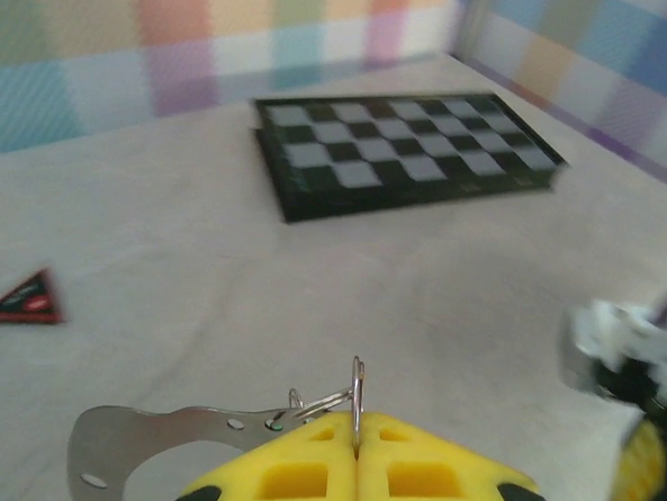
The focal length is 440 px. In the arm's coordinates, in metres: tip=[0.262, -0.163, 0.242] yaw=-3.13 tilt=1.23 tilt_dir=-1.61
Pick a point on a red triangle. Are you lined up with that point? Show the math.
Red triangle: pixel (30, 303)
Spot straight below the gripper: below the image
Error right in the image ≈ -0.228 m
Error up in the image ≈ 0.184 m
Image right, in the arm's axes = (cos(yaw), sin(yaw)) = (cos(-3.13), sin(-3.13)) = (-1.000, -0.012)
Image up, in the arm's axes = (-sin(yaw), cos(yaw)) = (0.012, -1.000)
Move = error right · image right + error up · image up = -0.228 · (-1.000, -0.012) + 0.184 · (0.012, -1.000) = (0.230, -0.181) m
New position = tip + move = (0.262, -0.163) + (0.230, -0.181) = (0.492, -0.344) m
Length of the move = √(0.230² + (-0.181)²) = 0.293 m
Lined up (within 0.02 m)? 0.293 ≥ 0.02, so no
